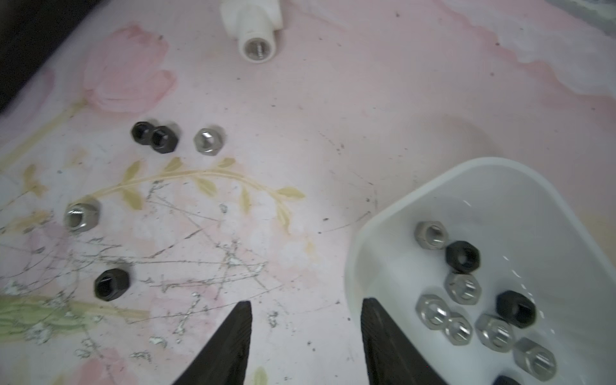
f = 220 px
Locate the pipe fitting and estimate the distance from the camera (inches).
(255,32), 9.0 inches
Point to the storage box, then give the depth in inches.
(355,267), 8.3 inches
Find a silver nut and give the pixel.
(207,141)
